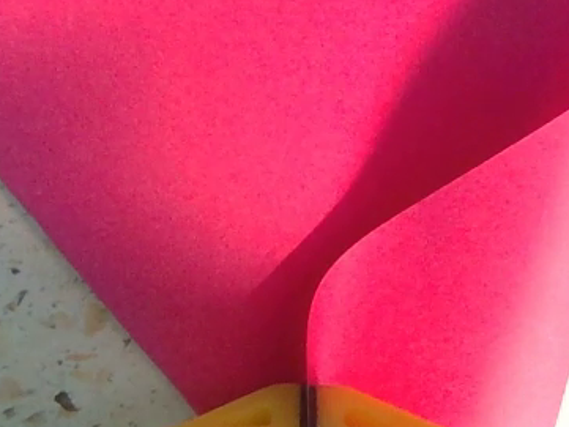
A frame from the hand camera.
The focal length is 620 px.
The real-world distance between point [147, 11] and point [394, 70] is approximately 0.036 m.
The depth of point [517, 95] is 0.096 m.
A string stretched from point [254, 93] to point [44, 410] would measure 0.052 m.
The depth of point [254, 93] is 0.084 m.
In the real scene, point [467, 317] and point [517, 95] are separated by 0.036 m, point to point.
Point [467, 317] lies at roughly 0.098 m from the camera.
The distance between the lens and point [44, 410] is 0.086 m.
